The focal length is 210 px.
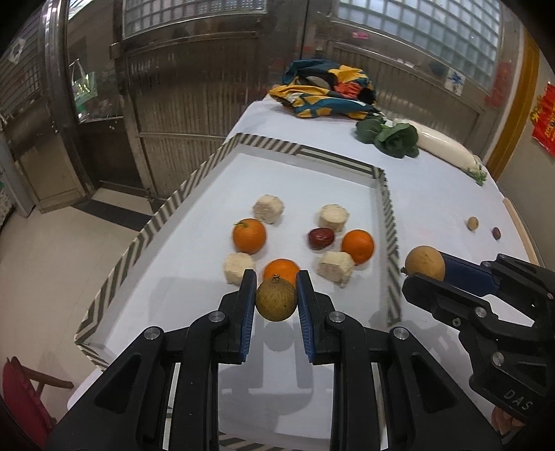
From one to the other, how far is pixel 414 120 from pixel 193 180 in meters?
0.752

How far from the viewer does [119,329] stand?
0.133m

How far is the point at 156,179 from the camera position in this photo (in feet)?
3.465

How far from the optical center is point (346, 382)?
4.8cm

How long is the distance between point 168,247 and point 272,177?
0.531 ft

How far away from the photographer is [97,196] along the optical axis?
1.322 metres

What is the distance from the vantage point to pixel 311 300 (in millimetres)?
92

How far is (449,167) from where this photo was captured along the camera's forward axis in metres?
0.413

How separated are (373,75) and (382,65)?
5.0 cm

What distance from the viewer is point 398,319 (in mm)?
131

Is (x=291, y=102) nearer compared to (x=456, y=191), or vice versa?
(x=456, y=191)

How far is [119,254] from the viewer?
1.024 metres

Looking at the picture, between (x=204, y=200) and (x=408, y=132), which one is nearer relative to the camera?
(x=204, y=200)

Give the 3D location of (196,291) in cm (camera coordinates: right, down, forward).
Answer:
(-6.8, 5.6, 17.0)

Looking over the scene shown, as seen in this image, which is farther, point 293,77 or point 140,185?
point 140,185

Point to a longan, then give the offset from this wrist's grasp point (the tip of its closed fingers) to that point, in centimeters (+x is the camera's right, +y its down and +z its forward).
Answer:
[276,300], offset (0.1, 0.2, -2.7)

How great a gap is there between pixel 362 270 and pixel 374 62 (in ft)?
2.156

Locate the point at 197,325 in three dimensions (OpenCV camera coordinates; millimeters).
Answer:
(-30, 38, 72)
